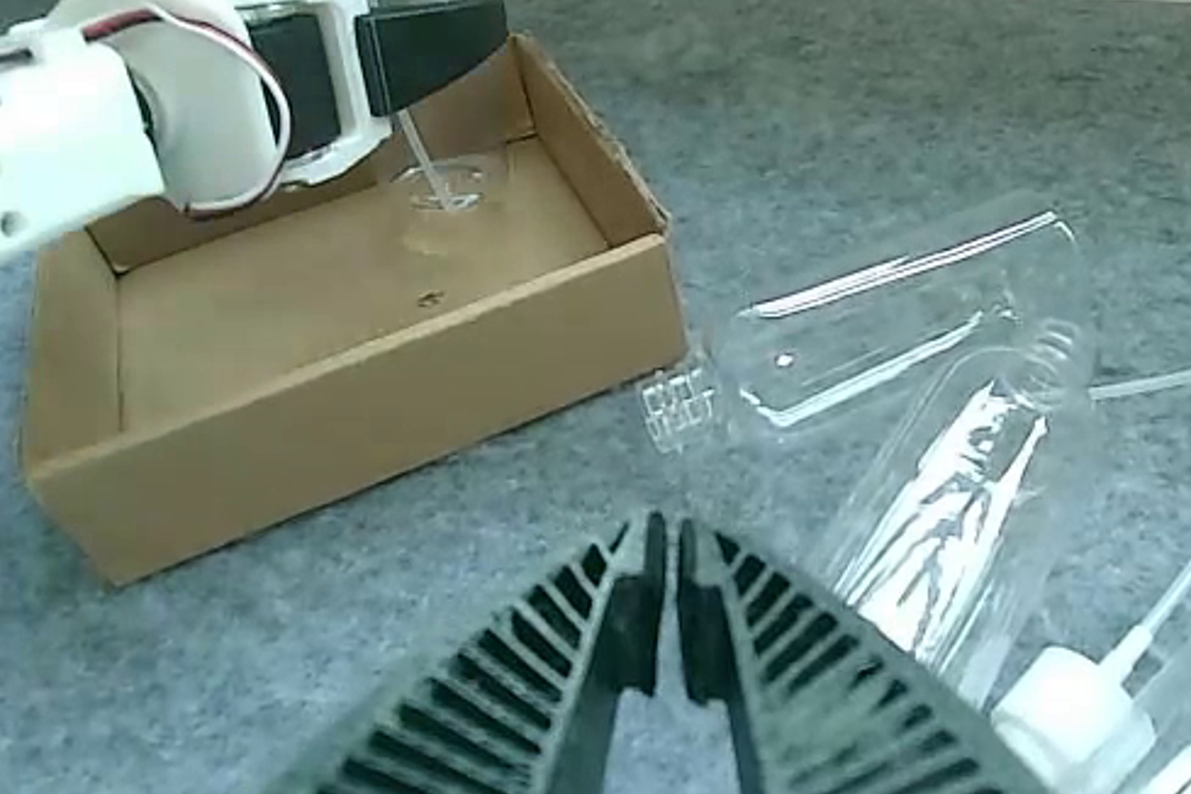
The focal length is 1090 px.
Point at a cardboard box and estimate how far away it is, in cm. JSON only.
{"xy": [437, 347], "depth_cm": 25.9}
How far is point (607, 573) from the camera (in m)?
0.12
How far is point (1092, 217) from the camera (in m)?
0.33
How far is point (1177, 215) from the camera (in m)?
0.32
